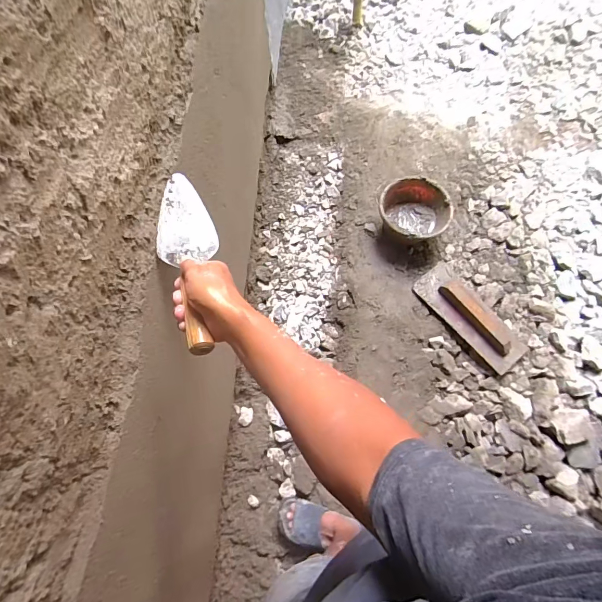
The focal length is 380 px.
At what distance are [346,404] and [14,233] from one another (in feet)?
1.137

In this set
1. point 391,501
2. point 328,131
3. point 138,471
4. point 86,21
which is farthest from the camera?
point 328,131

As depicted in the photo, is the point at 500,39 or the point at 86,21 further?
the point at 500,39

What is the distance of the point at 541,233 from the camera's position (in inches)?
58.41

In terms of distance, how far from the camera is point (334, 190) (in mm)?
1537

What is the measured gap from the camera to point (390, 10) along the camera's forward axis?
1869 mm

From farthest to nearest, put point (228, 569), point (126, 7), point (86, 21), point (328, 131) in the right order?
point (328, 131), point (228, 569), point (126, 7), point (86, 21)

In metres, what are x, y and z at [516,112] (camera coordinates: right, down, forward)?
(0.952, -0.832, 1.673)

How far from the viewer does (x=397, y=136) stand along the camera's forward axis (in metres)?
1.631

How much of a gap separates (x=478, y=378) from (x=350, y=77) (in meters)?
1.420

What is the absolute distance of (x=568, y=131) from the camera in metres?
1.625

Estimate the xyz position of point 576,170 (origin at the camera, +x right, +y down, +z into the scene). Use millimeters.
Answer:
(1164, -554, 1605)

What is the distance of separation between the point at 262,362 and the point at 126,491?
12.73 inches

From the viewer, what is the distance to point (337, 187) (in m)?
1.540

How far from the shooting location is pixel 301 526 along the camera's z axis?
119.5 centimetres

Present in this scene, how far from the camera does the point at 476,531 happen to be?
0.224m

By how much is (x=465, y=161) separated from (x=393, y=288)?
0.673 metres

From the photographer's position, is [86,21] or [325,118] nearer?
[86,21]

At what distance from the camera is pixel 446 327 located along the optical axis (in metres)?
1.358

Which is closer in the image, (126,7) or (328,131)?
(126,7)

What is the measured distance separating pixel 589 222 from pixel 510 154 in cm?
41.8

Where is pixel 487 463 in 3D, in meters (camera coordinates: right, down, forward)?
(0.618, 0.539, 1.261)

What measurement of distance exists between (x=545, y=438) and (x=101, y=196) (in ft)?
4.734
